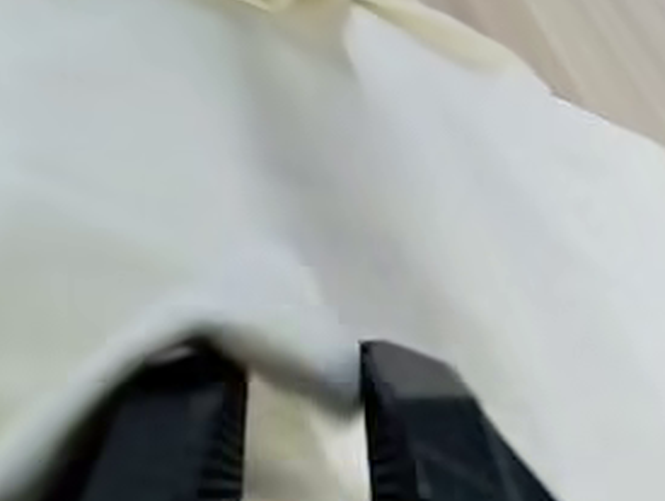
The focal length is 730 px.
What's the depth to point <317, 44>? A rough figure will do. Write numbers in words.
twenty-seven centimetres
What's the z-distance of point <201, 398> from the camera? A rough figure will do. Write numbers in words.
seven centimetres
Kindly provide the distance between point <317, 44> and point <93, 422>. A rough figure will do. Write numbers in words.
twenty-two centimetres
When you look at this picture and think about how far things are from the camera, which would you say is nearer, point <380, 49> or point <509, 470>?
point <509, 470>
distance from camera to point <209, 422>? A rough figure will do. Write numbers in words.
seven centimetres
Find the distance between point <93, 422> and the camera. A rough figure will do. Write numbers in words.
seven centimetres
